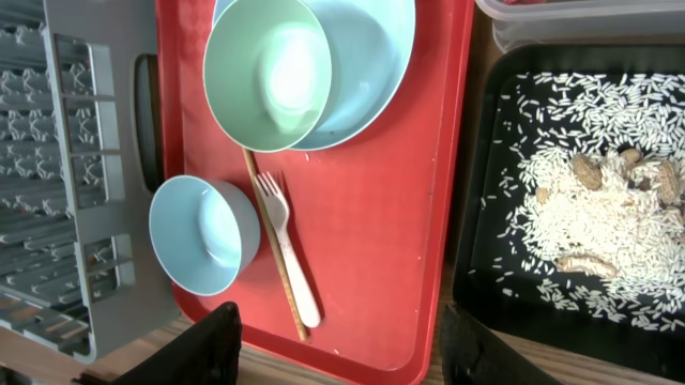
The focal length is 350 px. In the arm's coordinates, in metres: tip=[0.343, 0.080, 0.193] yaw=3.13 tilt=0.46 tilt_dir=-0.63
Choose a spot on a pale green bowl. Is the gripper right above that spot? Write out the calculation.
Pale green bowl: at (268, 54)
Where the gripper would land: (434, 197)
Offset right in the image ≈ -0.152 m
Offset up in the image ≈ 0.120 m
Image right, in the arm's axes = (cos(yaw), sin(yaw)) = (cos(3.13), sin(3.13)) = (-1.000, 0.012)
Image up, in the arm's axes = (-sin(yaw), cos(yaw)) = (-0.012, -1.000)
Move = offset right × image right + offset up × image up = -0.152 × (-1.000, 0.012) + 0.120 × (-0.012, -1.000) = (0.151, -0.122) m
New position = tip + move = (0.343, 0.080) + (0.151, -0.122) = (0.494, -0.042) m
Distance to move = √(0.151² + (-0.122)²) = 0.194 m
Lined up (within 0.02 m)? 0.194 ≥ 0.02, so no
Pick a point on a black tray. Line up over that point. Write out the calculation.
Black tray: at (645, 351)
Where the gripper would land: (434, 197)
Offset right in the image ≈ 0.141 m
Offset up in the image ≈ -0.089 m
Image right, in the arm's axes = (cos(yaw), sin(yaw)) = (cos(3.13), sin(3.13)) = (-1.000, 0.012)
Image up, in the arm's axes = (-sin(yaw), cos(yaw)) = (-0.012, -1.000)
Move = offset right × image right + offset up × image up = 0.141 × (-1.000, 0.012) + (-0.089) × (-0.012, -1.000) = (-0.140, 0.091) m
New position = tip + move = (0.343, 0.080) + (-0.140, 0.091) = (0.203, 0.171) m
Distance to move = √((-0.140)² + 0.091²) = 0.167 m
Already lined up (within 0.02 m)? 0.167 ≥ 0.02, so no
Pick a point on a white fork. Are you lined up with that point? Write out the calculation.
White fork: at (270, 190)
Where the gripper would land: (434, 197)
Offset right in the image ≈ -0.154 m
Offset up in the image ≈ -0.006 m (measured parallel to the ground, though from here the point appears above the landing spot)
Image right, in the arm's axes = (cos(yaw), sin(yaw)) = (cos(3.13), sin(3.13)) = (-1.000, 0.012)
Image up, in the arm's axes = (-sin(yaw), cos(yaw)) = (-0.012, -1.000)
Move = offset right × image right + offset up × image up = -0.154 × (-1.000, 0.012) + (-0.006) × (-0.012, -1.000) = (0.154, 0.004) m
New position = tip + move = (0.343, 0.080) + (0.154, 0.004) = (0.497, 0.084) m
Distance to move = √(0.154² + 0.004²) = 0.154 m
Lined up (within 0.02 m)? 0.154 ≥ 0.02, so no
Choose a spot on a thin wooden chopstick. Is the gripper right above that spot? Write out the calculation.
Thin wooden chopstick: at (301, 332)
Where the gripper would land: (434, 197)
Offset right in the image ≈ -0.123 m
Offset up in the image ≈ -0.148 m
Image right, in the arm's axes = (cos(yaw), sin(yaw)) = (cos(3.13), sin(3.13)) = (-1.000, 0.012)
Image up, in the arm's axes = (-sin(yaw), cos(yaw)) = (-0.012, -1.000)
Move = offset right × image right + offset up × image up = -0.123 × (-1.000, 0.012) + (-0.148) × (-0.012, -1.000) = (0.125, 0.147) m
New position = tip + move = (0.343, 0.080) + (0.125, 0.147) = (0.468, 0.227) m
Distance to move = √(0.125² + 0.147²) = 0.193 m
Lined up (within 0.02 m)? 0.193 ≥ 0.02, so no
